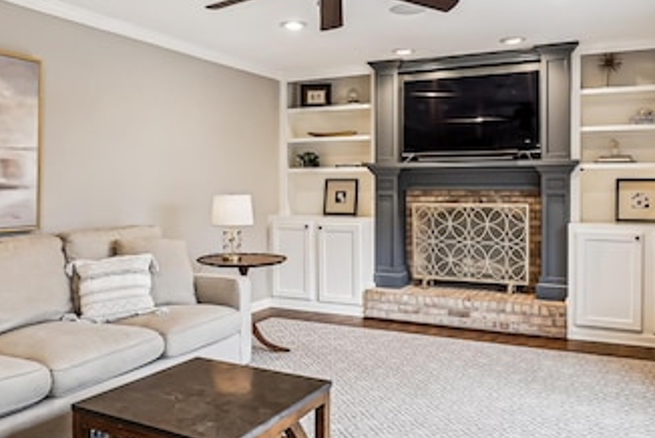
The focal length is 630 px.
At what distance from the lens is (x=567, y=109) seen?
520cm

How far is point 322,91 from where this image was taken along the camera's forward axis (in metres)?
6.35

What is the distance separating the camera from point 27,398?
257cm

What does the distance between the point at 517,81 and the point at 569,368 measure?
240cm

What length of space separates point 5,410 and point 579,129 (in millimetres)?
4569

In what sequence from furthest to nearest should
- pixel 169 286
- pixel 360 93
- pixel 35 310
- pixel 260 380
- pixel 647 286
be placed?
pixel 360 93 → pixel 647 286 → pixel 169 286 → pixel 35 310 → pixel 260 380

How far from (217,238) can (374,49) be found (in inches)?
83.6

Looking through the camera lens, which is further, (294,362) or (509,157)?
(509,157)

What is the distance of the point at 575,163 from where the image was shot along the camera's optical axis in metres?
5.15

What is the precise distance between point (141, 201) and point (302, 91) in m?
2.50

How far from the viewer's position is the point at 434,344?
4.89 metres

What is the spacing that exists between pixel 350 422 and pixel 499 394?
1009 mm

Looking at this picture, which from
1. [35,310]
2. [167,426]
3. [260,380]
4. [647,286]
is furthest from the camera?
[647,286]

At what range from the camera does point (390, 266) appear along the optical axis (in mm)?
5933

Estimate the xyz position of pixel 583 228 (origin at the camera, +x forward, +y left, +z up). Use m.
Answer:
(5.06, -2.02, -0.06)

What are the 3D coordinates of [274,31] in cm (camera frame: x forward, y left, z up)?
(457, 40, 140)

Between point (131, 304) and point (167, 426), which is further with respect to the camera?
point (131, 304)

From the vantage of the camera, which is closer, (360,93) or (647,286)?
(647,286)

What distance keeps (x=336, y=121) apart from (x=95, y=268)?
3.52m

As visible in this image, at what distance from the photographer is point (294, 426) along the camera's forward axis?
2460 millimetres

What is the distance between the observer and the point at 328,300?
5.99 m

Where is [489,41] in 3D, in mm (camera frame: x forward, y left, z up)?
(5059, -1301, 1445)

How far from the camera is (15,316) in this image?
10.3ft
